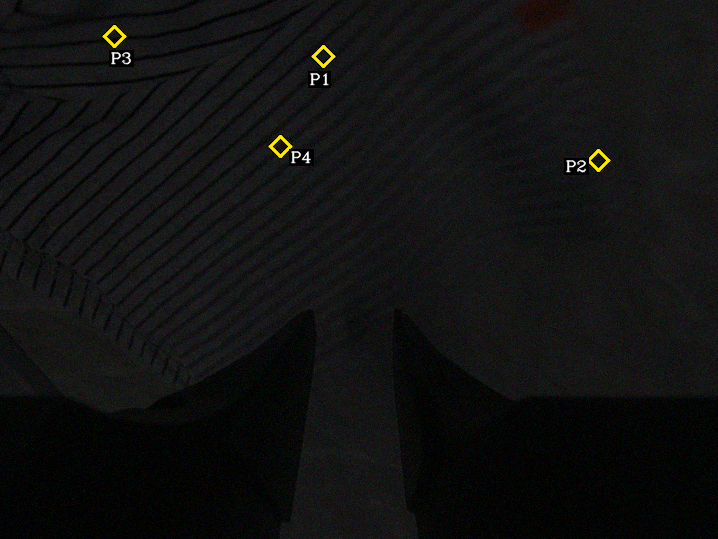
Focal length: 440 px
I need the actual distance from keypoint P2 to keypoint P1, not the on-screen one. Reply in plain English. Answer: The distance separating keypoint P2 and keypoint P1 is roughly 11.2 cm.
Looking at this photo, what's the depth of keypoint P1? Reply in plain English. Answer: The depth of keypoint P1 is 15.4 cm.
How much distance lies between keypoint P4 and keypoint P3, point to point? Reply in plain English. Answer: Measured point to point, keypoint P4 and keypoint P3 are 6.6 cm apart.
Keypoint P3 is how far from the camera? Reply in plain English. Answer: The depth of keypoint P3 is 15.0 cm.
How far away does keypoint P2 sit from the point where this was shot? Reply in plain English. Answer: The depth of keypoint P2 is 17.2 cm.
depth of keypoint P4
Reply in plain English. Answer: The camera's distance to keypoint P4 comes out to 16.7 cm.
